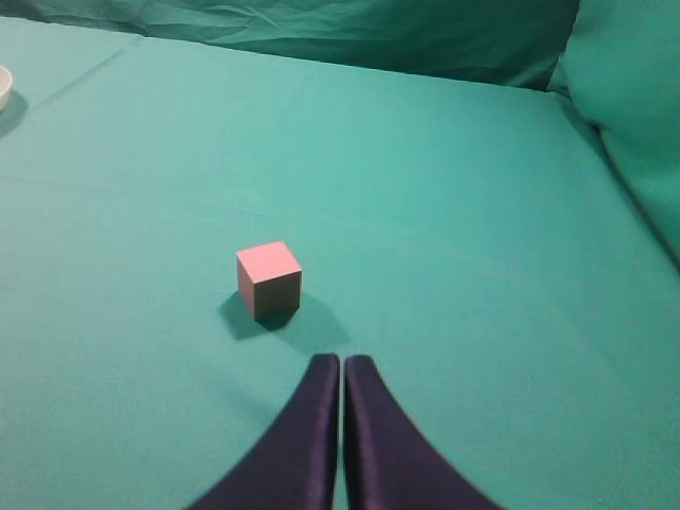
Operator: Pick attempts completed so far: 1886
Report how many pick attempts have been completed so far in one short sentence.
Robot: 1886 pick attempts have been completed so far.
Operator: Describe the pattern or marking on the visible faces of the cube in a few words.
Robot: Plain, with no markings
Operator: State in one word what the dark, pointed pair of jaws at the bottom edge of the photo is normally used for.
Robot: Gripping
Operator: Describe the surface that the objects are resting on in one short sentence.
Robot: The objects are resting on a smooth, plain green surface.
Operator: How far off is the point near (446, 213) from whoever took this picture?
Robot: 42 centimeters.
